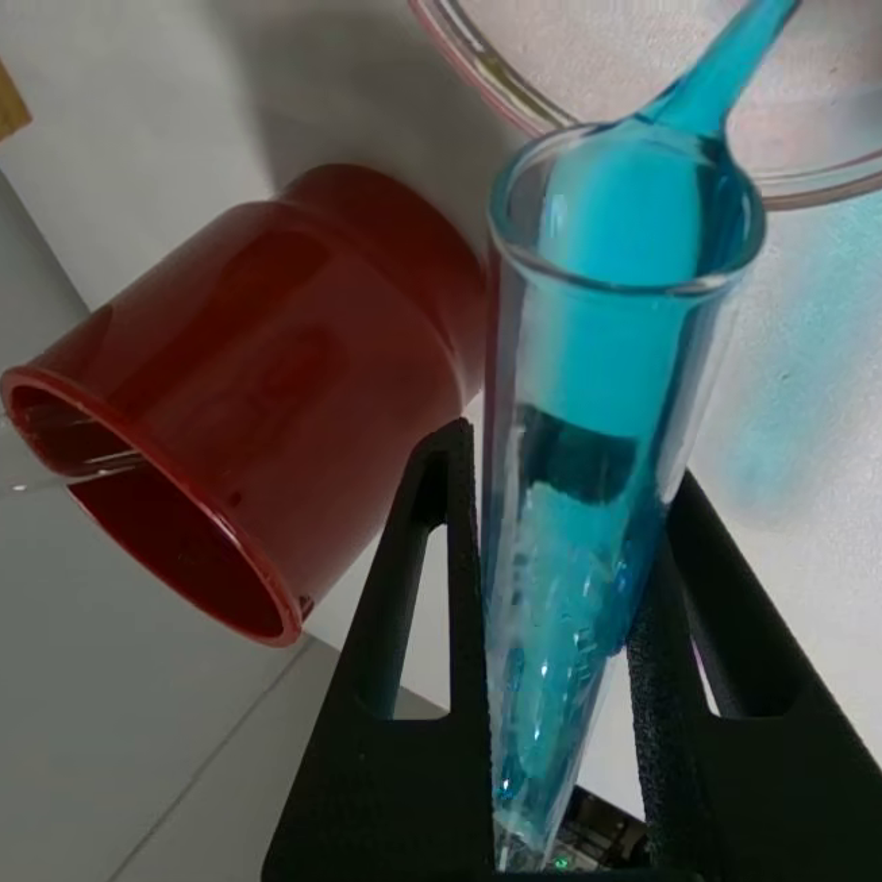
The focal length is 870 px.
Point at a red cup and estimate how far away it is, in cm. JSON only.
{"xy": [280, 355], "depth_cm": 17.2}
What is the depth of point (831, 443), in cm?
18.4
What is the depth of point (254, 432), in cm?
16.4
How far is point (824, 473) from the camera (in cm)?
19.1
